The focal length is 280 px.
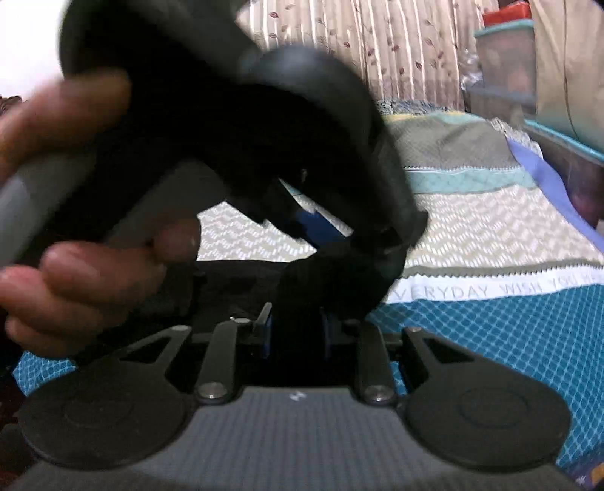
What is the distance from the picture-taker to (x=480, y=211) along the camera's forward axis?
42.2 cm

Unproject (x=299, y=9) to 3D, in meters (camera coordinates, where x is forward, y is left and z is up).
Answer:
(1.010, -0.011, 1.129)

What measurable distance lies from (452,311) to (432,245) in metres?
0.130

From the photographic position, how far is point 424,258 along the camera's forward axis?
1.086 ft

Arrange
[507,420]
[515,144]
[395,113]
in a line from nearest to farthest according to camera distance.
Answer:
1. [507,420]
2. [515,144]
3. [395,113]

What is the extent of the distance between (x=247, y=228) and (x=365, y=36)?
3.911 feet

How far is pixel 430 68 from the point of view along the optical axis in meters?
1.067

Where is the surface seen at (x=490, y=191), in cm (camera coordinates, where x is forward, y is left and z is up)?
(48.4, -40.8, 11.0)

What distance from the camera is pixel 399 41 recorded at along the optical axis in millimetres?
1027

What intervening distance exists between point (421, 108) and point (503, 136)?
335 millimetres

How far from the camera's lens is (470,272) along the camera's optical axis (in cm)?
29.2

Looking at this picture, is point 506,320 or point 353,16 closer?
point 506,320

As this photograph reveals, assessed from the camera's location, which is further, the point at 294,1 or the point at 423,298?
the point at 294,1

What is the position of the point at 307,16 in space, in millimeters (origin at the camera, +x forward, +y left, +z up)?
(1027, -48, 1095)

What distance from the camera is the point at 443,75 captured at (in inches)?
42.08

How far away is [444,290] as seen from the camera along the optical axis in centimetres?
27.1

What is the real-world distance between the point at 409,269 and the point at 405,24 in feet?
4.305

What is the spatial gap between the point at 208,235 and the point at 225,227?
3.5cm

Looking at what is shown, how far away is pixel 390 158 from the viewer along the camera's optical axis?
0.082 meters

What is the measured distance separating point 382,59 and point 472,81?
0.460 meters

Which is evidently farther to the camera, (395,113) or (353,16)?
(353,16)

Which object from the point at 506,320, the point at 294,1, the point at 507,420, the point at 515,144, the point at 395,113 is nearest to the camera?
the point at 507,420

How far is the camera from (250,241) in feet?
1.420
